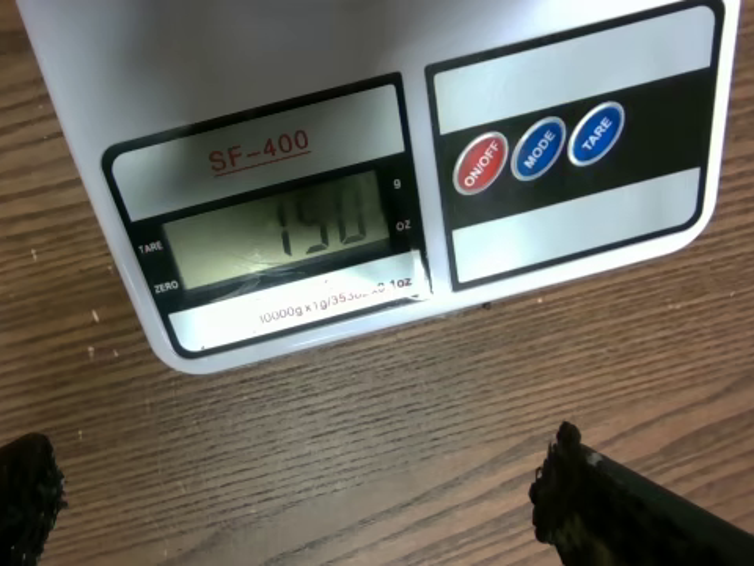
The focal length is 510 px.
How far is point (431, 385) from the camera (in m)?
0.158
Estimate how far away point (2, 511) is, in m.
0.080
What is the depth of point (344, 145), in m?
0.115
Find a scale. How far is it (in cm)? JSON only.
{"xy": [368, 164], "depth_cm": 11.7}
